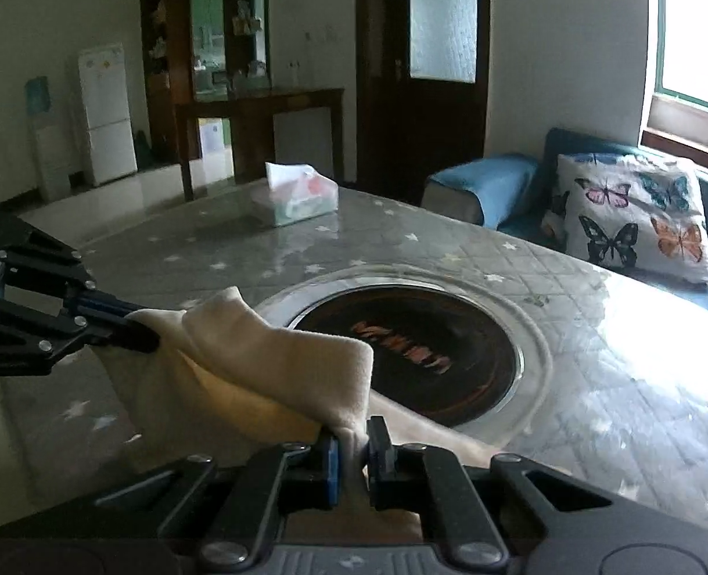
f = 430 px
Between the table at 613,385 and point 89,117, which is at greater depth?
point 89,117
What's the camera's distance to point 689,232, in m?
about 1.199m
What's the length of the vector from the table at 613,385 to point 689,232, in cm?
about 131.0cm
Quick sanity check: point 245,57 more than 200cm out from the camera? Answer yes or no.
yes
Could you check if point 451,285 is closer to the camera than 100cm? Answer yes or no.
yes
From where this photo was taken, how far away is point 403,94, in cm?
about 248.7cm
